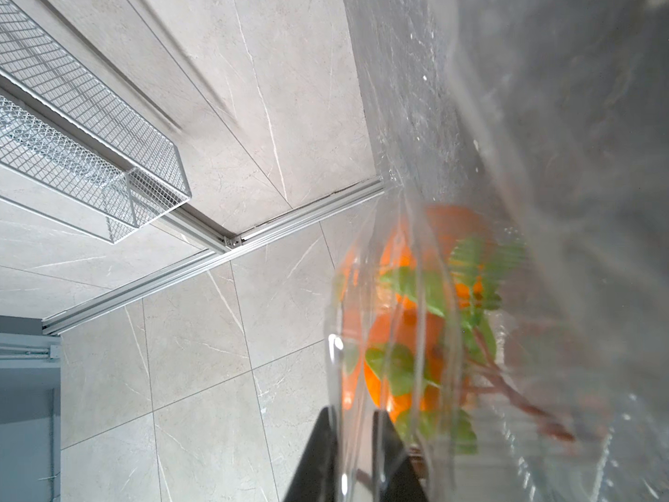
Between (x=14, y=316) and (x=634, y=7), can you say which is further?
(x=14, y=316)

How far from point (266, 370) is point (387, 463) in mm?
695

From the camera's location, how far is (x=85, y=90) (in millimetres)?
386

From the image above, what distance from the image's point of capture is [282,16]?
0.381 meters

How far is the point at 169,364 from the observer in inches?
31.04

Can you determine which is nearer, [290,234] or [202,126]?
[202,126]

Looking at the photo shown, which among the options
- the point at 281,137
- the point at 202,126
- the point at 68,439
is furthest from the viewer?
the point at 68,439

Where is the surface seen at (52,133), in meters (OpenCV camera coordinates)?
(-0.344, -0.136, 0.412)

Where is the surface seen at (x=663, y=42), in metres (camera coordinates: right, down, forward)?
(0.073, -0.043, 0.063)

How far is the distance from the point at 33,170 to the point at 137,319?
507 millimetres

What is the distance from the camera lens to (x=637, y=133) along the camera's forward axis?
0.249ft

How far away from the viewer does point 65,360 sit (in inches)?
34.22

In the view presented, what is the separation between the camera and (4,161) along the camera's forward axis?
38.9 cm

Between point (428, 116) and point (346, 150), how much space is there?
0.422 meters

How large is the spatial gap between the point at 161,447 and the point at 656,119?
92.2 centimetres

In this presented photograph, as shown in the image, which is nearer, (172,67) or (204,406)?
(172,67)

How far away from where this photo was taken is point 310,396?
67.8cm

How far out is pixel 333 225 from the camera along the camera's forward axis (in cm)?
76.9

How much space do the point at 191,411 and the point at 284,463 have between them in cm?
24.5

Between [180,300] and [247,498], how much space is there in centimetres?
44.0

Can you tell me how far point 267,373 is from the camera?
0.716m

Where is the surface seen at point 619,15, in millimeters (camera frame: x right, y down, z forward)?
(69, -53, 70)

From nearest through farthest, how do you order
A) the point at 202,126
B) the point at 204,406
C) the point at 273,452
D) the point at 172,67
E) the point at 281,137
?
the point at 172,67 < the point at 202,126 < the point at 281,137 < the point at 273,452 < the point at 204,406
